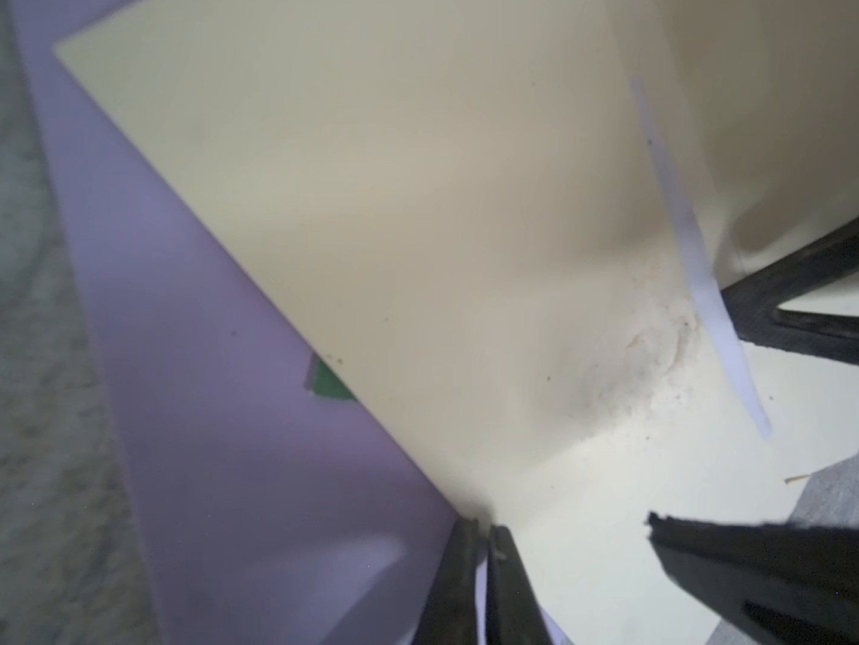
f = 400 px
What is the distance that the fingertips are from the purple sheet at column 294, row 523? Answer in inches.

~1.5in

